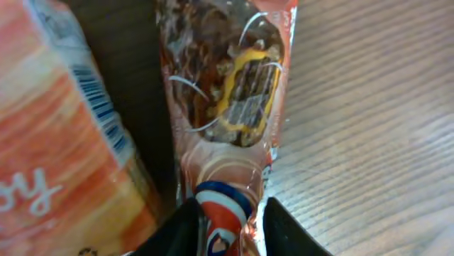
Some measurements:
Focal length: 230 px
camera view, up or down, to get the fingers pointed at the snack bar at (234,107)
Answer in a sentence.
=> In the camera picture, the jaws need to travel toward the snack bar at (234,107) by going up.
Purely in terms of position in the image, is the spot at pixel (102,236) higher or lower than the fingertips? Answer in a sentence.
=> In the image, the spot at pixel (102,236) appears lower than the fingertips.
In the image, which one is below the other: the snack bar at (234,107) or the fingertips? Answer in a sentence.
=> In the image, the fingertips are below the snack bar at (234,107).
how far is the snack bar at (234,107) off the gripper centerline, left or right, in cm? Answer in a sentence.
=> The side offset from the fingertips to the snack bar at (234,107) works out to 0.3 cm to the right.
